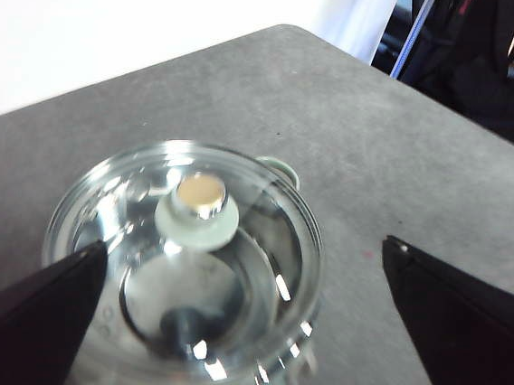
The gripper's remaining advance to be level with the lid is 17.9 cm.
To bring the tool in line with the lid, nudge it left.
